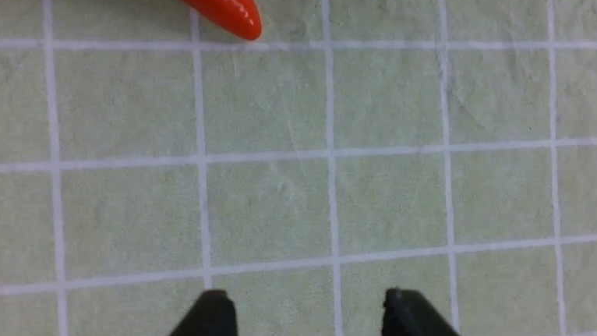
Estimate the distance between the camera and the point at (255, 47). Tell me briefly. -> 10.0 inches or so.
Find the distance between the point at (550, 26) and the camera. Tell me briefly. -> Roughly 11.4 inches.
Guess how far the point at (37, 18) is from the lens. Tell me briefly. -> Close to 9.1 inches.
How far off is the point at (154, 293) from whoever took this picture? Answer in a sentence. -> Its depth is about 9.6 inches.
